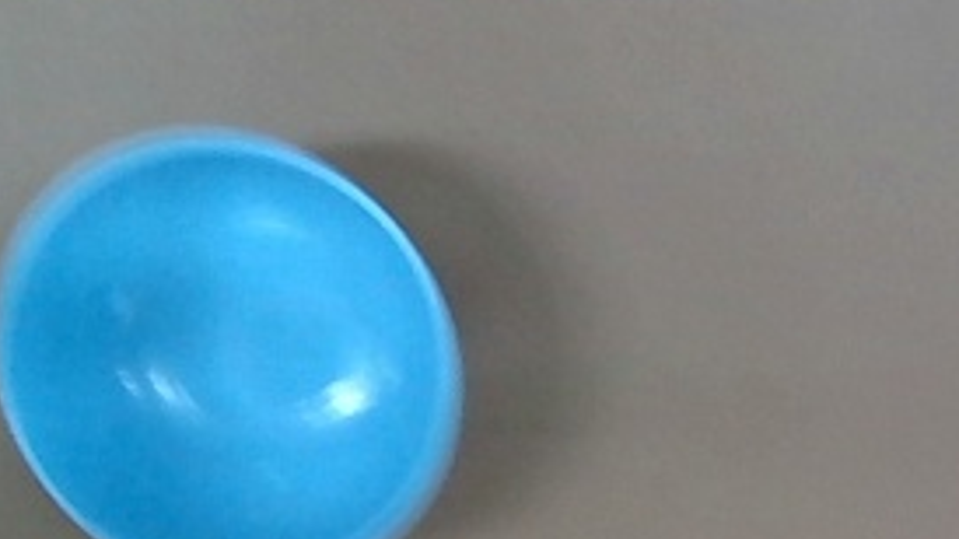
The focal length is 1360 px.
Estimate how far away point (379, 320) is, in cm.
43.0
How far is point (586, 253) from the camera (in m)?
0.439
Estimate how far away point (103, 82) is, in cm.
42.6
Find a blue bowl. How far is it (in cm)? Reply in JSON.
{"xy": [225, 358], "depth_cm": 43.9}
